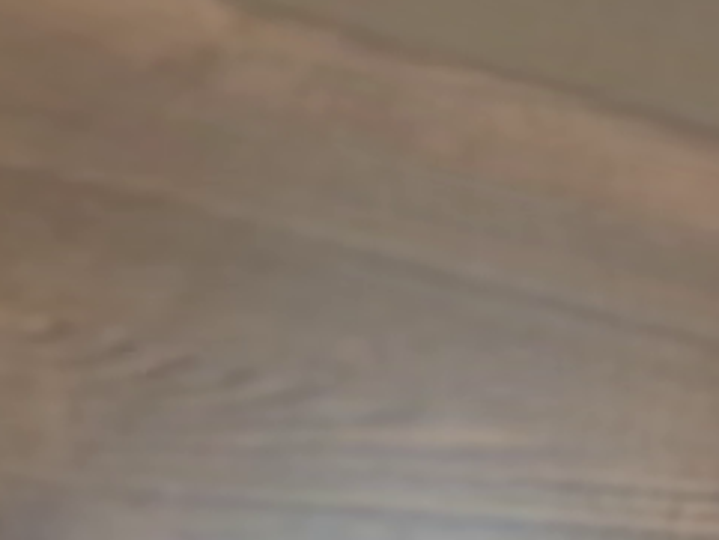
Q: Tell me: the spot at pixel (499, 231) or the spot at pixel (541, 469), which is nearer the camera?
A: Should be the spot at pixel (541, 469).
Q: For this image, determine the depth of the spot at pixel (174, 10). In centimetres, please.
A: It's about 61.6 centimetres away.
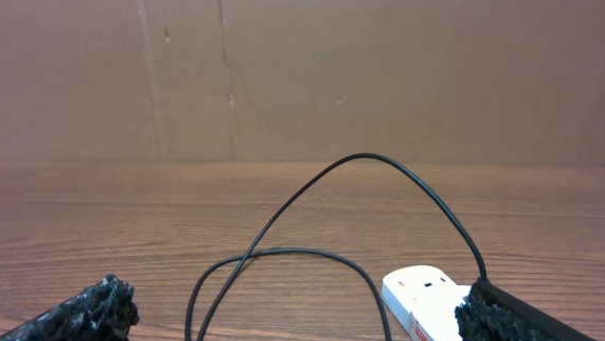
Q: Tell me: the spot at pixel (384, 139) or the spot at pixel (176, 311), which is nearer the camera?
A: Should be the spot at pixel (176, 311).
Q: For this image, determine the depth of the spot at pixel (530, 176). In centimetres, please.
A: It's about 56.3 centimetres away.
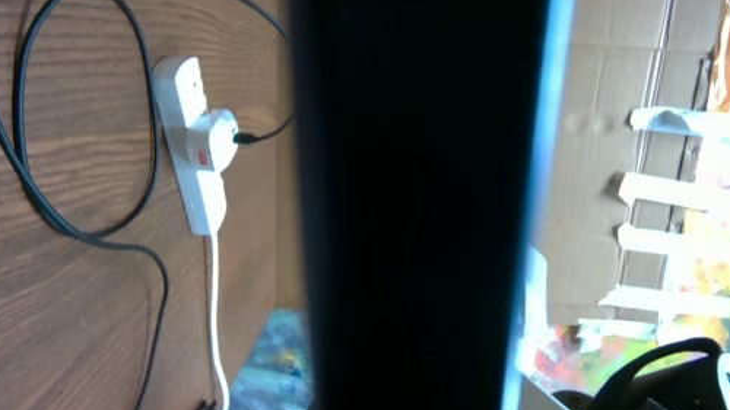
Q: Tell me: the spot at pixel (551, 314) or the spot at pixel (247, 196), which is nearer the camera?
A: Should be the spot at pixel (247, 196).
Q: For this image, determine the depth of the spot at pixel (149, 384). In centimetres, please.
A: It's about 49.5 centimetres away.
